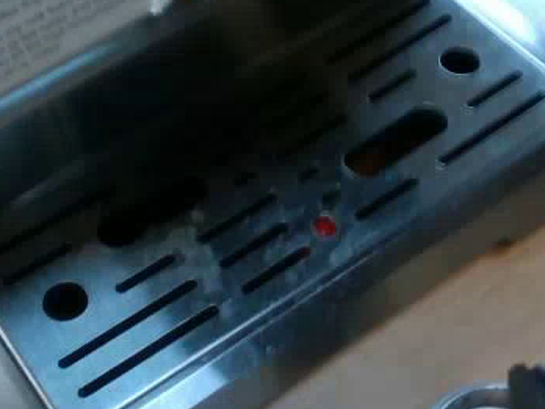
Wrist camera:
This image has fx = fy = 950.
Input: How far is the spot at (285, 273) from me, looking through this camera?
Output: Seen from the camera, the spot at (285, 273) lies at a depth of 40.3 cm.
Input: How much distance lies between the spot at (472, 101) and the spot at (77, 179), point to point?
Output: distance from the spot at (472, 101) to the spot at (77, 179) is roughly 18.8 cm
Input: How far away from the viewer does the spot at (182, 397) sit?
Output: The range from the camera to the spot at (182, 397) is 37.2 cm.
